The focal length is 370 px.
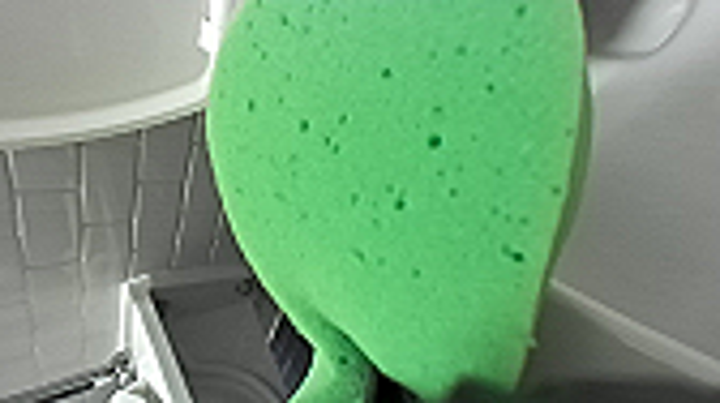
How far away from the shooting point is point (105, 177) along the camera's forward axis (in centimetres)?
59.7

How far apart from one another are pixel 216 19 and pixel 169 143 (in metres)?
0.448

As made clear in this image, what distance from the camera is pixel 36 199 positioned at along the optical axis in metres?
0.554

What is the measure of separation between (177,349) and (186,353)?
0.021m

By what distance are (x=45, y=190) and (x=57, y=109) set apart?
416 millimetres

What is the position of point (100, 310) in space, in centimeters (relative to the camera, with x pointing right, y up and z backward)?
(-50.5, -21.5, -75.4)

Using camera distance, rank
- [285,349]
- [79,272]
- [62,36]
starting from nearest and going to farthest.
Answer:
[62,36], [79,272], [285,349]

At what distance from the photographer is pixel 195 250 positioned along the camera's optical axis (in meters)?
0.810

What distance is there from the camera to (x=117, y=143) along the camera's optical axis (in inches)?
22.61

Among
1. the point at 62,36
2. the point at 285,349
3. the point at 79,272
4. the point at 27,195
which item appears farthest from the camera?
the point at 285,349

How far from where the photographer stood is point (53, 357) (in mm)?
754

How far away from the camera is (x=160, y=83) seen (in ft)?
0.838

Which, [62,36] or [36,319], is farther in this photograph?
[36,319]

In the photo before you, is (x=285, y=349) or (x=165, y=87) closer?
(x=165, y=87)

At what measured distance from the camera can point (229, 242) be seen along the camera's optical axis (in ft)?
2.819

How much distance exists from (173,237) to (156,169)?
0.171 m

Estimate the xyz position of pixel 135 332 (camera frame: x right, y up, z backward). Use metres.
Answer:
(-0.424, -0.252, -0.736)

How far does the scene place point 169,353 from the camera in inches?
26.18

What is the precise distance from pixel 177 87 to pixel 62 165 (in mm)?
415

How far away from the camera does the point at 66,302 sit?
0.693 metres

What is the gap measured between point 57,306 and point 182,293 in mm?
217

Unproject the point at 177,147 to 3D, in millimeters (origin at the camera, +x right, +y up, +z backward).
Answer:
(-296, 98, -643)

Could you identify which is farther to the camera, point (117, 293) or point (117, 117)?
point (117, 293)
